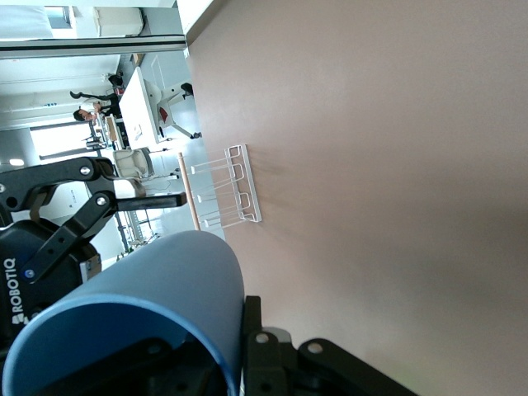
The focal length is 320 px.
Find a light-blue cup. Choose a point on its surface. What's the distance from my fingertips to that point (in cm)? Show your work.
Where the fingertips would meet: pixel (245, 315), depth ≈ 16.4 cm
Light-blue cup: pixel (178, 286), depth ≈ 10.7 cm
Forward = object depth − fingertip depth = 10.7 − 16.4 = -5.7 cm
Right of the fingertips ≈ -1.9 cm
Down from the fingertips ≈ -3.0 cm
Total distance = √(forward² + right² + down²) = √((-5.7)² + (-1.9)² + (-3.0)²) = 6.7 cm
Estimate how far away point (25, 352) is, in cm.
10.5
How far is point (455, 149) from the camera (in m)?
0.385
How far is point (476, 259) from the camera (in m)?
0.396
